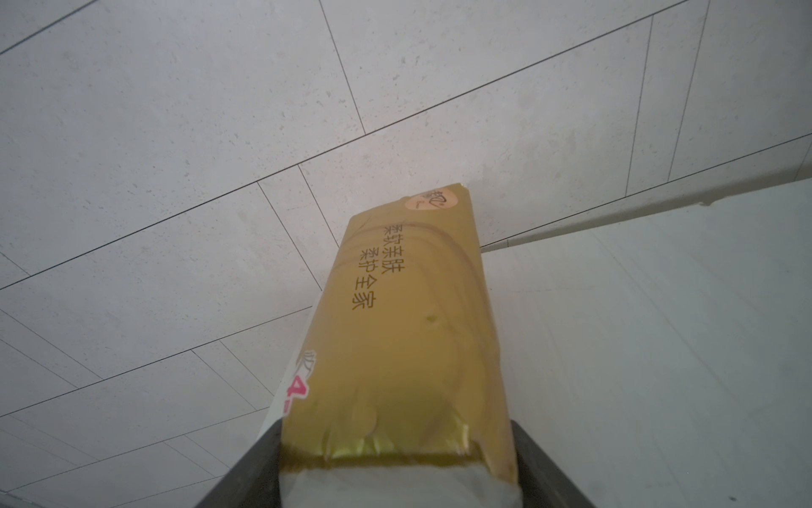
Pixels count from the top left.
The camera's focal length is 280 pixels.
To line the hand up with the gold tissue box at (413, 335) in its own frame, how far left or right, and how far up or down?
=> 6 mm to the right / 28 mm up
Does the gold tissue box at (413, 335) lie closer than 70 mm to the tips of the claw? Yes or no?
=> Yes
